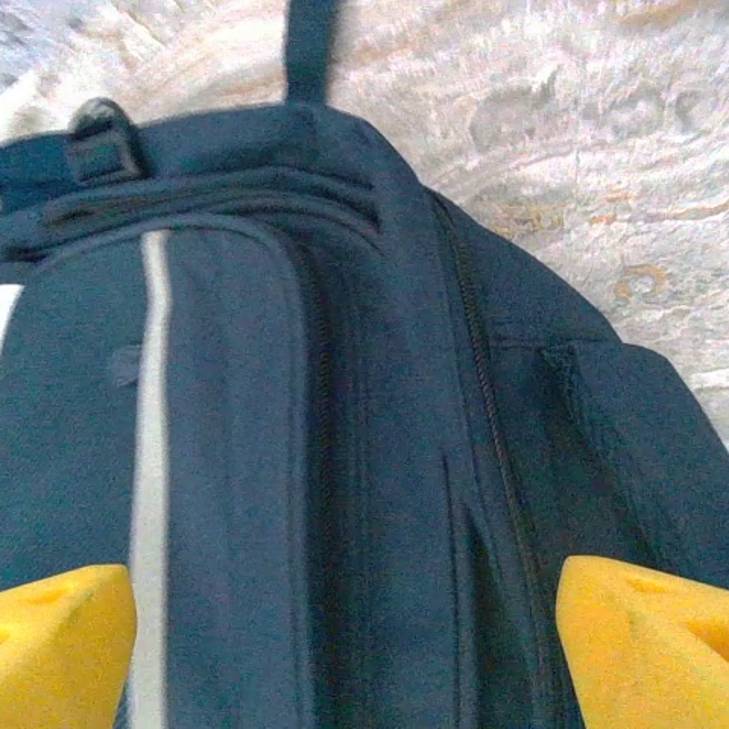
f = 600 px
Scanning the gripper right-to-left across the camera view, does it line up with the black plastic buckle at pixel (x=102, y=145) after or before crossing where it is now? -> after
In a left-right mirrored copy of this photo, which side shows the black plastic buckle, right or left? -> right
